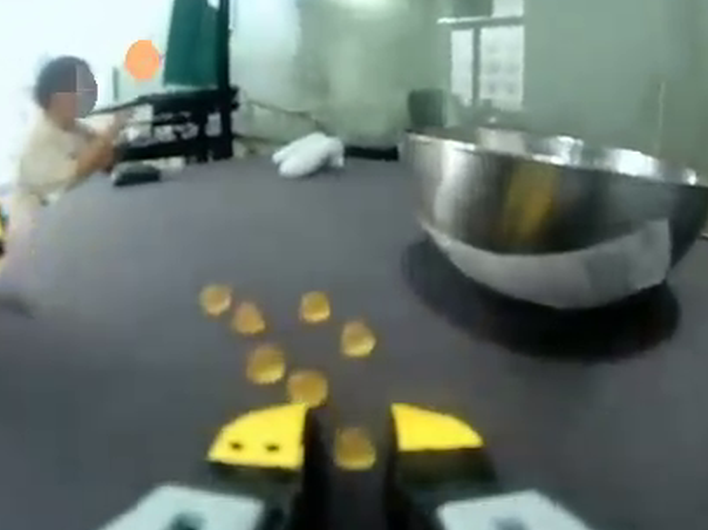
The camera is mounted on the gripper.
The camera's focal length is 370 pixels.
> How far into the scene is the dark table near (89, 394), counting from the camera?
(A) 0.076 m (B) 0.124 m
(B) 0.124 m
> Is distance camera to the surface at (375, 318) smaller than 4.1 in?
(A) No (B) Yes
(A) No
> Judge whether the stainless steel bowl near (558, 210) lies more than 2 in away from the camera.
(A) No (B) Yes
(B) Yes
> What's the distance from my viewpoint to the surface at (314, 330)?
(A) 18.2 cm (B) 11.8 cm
(A) 18.2 cm
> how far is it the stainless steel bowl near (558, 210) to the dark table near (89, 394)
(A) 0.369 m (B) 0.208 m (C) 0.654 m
(B) 0.208 m
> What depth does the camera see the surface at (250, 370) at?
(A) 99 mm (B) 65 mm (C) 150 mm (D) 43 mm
(C) 150 mm
